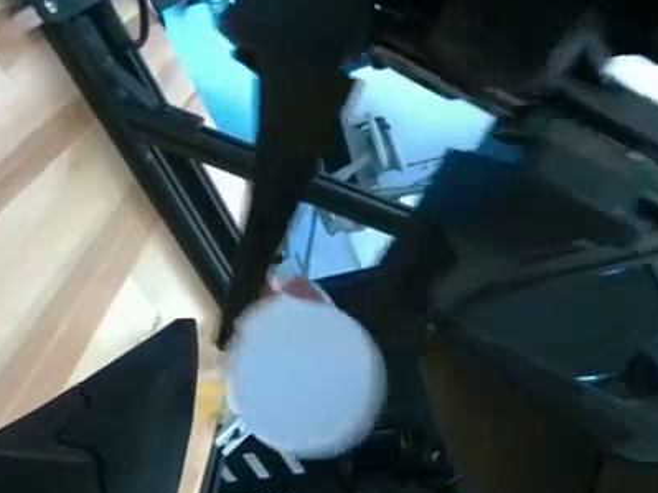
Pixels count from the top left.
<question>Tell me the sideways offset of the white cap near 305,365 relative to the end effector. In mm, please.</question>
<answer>2 to the left</answer>
